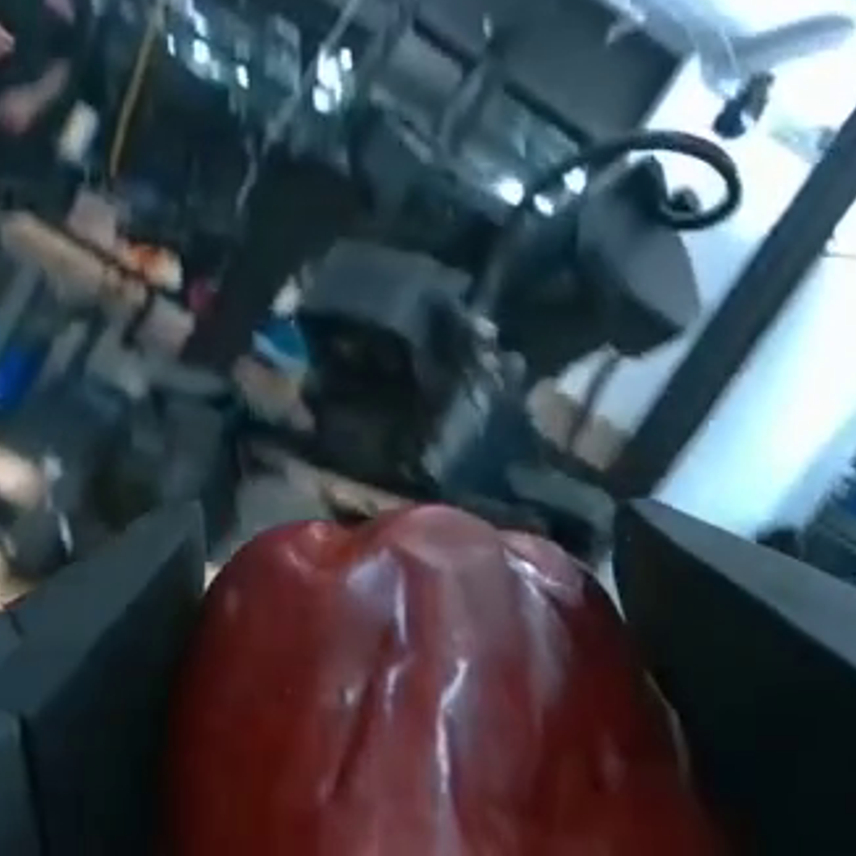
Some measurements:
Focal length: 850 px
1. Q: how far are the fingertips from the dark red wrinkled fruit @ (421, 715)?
approximately 36 millimeters
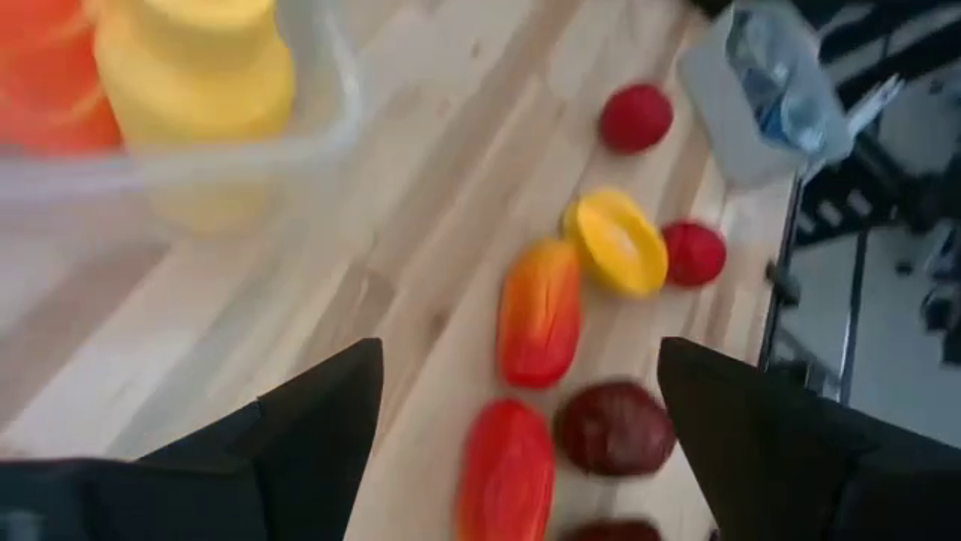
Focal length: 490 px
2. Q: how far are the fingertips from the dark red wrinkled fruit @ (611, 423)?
approximately 254 millimeters
